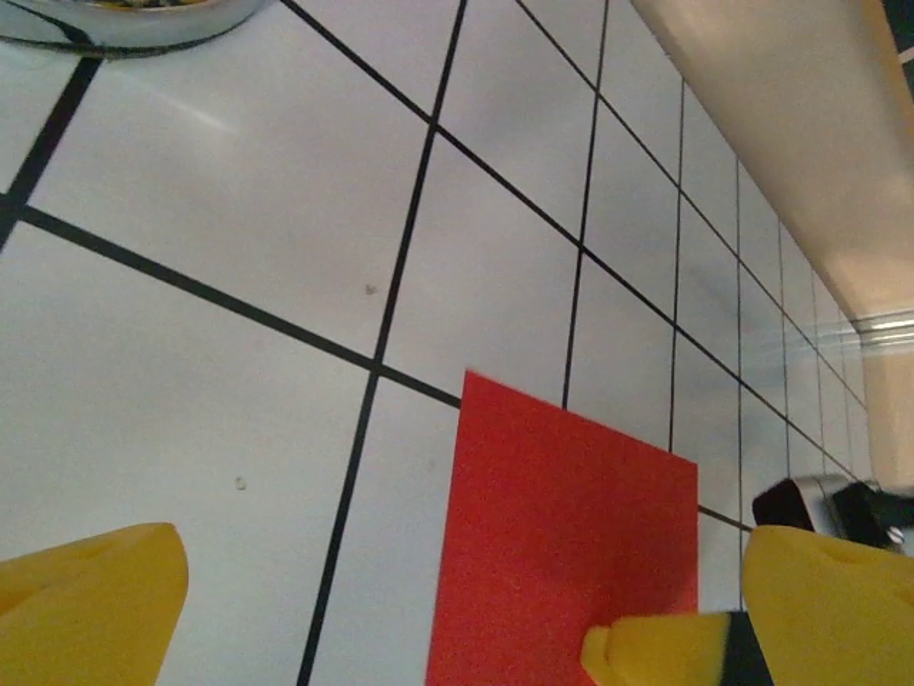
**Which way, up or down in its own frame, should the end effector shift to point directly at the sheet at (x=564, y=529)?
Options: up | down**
down

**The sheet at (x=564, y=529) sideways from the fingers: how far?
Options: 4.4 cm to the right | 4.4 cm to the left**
4.4 cm to the right

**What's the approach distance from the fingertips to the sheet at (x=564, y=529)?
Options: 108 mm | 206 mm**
108 mm

